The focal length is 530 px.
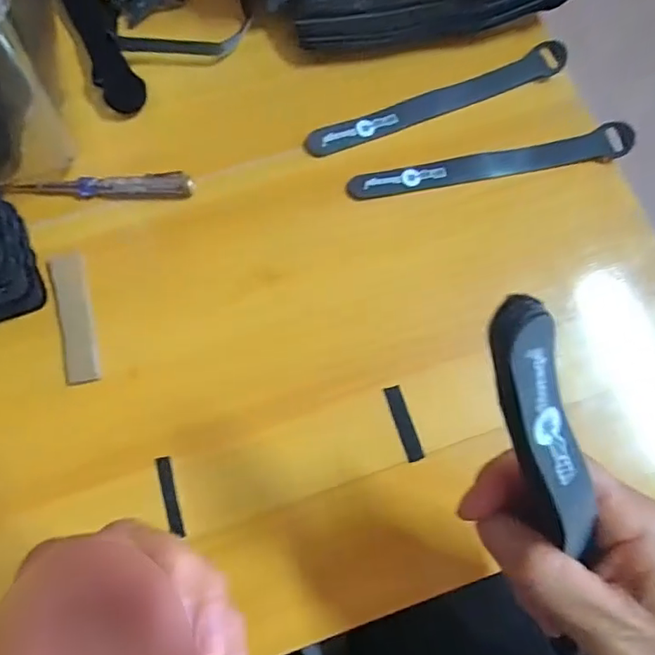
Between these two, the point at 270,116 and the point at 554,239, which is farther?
the point at 270,116

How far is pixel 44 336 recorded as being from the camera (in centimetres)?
34.0

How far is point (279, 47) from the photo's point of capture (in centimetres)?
40.6

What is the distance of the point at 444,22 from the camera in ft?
1.342

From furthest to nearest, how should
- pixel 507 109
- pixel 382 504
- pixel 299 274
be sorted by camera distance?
pixel 507 109
pixel 299 274
pixel 382 504

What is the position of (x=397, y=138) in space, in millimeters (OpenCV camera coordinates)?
(50, -135, 383)

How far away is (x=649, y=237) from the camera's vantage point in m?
0.361

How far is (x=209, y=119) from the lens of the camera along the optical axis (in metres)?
0.402

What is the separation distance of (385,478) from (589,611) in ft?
0.487

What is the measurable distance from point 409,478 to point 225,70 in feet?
1.054

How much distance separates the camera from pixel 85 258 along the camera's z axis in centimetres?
35.1

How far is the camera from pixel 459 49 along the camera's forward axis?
0.412m

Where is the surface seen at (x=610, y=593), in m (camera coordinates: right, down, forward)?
(0.100, 0.094, 0.189)

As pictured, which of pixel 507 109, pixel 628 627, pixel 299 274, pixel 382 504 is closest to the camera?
pixel 628 627

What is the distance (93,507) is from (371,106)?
336 millimetres

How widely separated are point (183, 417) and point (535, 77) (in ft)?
1.148

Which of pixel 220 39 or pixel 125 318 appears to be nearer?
pixel 125 318

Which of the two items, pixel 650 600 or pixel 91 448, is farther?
pixel 91 448

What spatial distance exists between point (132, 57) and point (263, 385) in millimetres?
260

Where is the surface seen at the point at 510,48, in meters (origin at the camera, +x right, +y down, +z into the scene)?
(0.139, -0.212, 0.407)

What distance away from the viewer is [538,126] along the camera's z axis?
1.274ft

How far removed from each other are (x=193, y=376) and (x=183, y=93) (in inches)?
8.40

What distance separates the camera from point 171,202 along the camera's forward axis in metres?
0.361
